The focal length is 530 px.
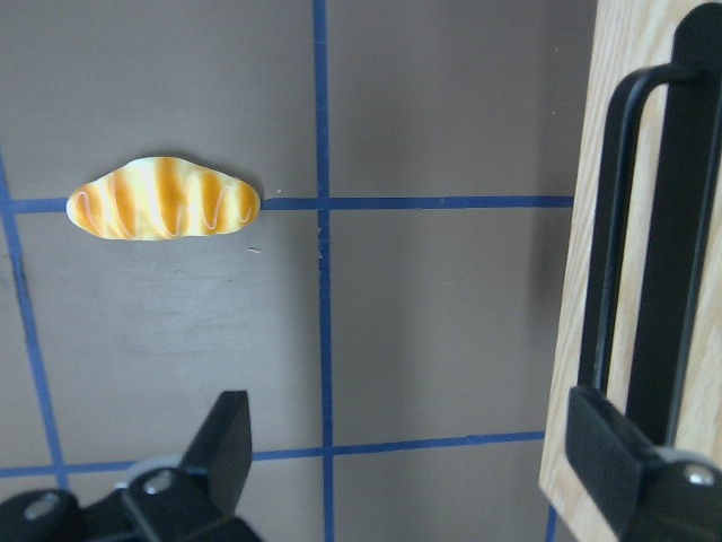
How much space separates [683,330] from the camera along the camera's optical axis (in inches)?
8.48

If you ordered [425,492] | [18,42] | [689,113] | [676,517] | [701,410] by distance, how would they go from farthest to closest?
1. [425,492]
2. [18,42]
3. [701,410]
4. [689,113]
5. [676,517]

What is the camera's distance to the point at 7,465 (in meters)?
0.461

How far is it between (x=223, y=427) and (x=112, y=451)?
0.422 meters

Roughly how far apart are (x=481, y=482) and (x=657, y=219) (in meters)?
0.399

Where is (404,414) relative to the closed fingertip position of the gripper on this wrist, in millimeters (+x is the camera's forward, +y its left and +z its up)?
(343, -21, -100)

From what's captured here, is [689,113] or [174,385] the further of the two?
[174,385]

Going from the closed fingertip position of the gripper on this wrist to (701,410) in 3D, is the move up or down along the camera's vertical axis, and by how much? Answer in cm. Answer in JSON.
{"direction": "down", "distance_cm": 2.1}

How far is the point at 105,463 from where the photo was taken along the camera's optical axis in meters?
0.473

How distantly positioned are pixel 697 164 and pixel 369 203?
0.268 metres

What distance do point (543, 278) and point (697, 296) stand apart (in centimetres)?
27.0

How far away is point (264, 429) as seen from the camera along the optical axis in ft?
1.593

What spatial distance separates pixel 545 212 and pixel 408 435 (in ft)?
0.803

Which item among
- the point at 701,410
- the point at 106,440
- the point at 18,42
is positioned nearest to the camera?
the point at 701,410

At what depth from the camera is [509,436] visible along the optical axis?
52.8cm

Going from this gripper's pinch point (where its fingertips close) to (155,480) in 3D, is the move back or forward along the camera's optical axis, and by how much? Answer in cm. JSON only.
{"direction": "back", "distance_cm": 6.2}

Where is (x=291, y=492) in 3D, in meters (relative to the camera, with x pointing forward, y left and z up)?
(0.511, 0.076, -0.217)

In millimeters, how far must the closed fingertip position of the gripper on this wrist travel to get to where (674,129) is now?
151

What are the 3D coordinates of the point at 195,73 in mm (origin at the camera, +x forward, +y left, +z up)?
(387, 128, 143)

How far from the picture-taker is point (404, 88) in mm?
412

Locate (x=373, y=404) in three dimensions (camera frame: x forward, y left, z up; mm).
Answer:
(495, -3, -127)

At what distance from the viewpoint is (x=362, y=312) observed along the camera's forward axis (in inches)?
18.30

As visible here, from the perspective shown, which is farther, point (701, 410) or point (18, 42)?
point (18, 42)

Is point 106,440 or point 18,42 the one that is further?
point 106,440

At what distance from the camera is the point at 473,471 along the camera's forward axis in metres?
0.535

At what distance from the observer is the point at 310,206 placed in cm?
43.0

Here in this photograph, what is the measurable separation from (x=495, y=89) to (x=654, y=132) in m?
0.207
